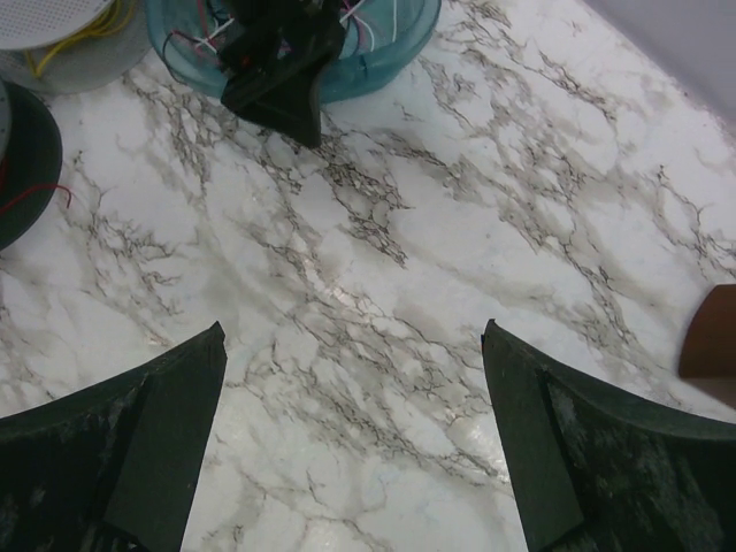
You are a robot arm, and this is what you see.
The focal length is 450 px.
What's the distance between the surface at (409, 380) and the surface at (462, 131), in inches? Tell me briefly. Roughly 9.5in.
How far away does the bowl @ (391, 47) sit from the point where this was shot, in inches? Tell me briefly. I'd say 15.2in.
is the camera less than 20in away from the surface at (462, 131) yes
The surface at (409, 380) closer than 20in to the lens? yes
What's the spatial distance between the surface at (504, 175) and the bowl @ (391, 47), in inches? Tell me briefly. About 6.1in.
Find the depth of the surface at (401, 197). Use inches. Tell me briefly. I'd say 16.7in.
